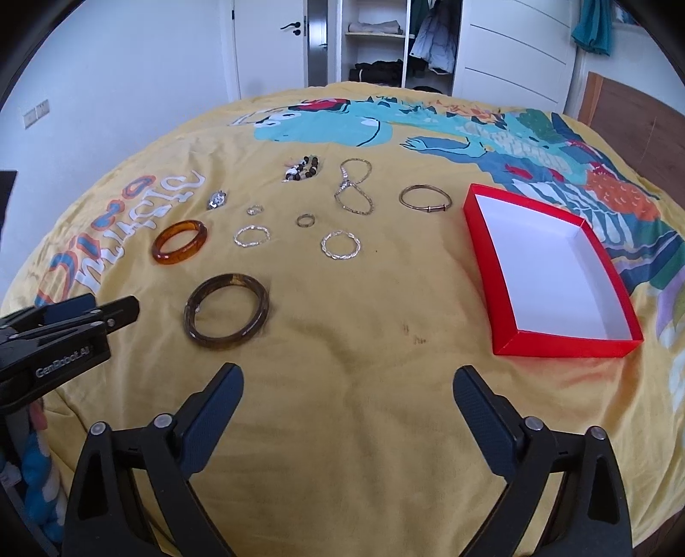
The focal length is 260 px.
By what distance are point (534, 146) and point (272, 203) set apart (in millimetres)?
787

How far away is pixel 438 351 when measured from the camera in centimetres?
18.7

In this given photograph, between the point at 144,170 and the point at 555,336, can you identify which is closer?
the point at 555,336

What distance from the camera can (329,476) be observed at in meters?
0.131

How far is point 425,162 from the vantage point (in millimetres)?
389

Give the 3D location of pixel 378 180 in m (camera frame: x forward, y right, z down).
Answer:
(0.349, 0.042, -0.158)

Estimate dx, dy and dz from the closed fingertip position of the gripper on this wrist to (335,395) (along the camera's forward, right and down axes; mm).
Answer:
(37, -10, 32)

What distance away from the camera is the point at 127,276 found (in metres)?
0.223

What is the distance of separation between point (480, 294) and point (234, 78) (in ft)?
8.466

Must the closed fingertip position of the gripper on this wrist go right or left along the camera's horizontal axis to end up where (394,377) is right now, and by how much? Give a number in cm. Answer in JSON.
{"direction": "right", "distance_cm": 3.0}

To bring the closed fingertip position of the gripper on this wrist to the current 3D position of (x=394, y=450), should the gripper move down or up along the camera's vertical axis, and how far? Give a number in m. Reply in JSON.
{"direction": "down", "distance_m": 0.063}

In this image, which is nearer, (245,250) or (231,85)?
(245,250)

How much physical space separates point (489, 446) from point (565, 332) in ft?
0.696

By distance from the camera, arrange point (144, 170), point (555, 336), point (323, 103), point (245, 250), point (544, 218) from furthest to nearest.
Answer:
point (323, 103), point (144, 170), point (544, 218), point (245, 250), point (555, 336)

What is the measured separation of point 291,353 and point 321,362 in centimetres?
2.3

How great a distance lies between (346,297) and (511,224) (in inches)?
9.78

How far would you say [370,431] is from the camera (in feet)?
0.496

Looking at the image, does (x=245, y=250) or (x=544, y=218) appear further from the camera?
(x=544, y=218)

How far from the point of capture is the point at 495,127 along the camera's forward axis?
0.610m

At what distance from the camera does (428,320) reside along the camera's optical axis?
20.3 centimetres

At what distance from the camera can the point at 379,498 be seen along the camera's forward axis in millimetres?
122

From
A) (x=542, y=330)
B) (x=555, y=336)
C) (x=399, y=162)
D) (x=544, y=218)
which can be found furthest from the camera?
(x=399, y=162)

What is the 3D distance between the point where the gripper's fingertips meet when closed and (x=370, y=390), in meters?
0.051

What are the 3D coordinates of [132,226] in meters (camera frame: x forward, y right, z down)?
(0.282, -0.318, -0.097)

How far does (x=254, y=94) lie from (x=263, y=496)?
8.094ft

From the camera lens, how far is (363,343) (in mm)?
191

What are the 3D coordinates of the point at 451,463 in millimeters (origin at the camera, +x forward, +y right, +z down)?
(134, 66, 110)
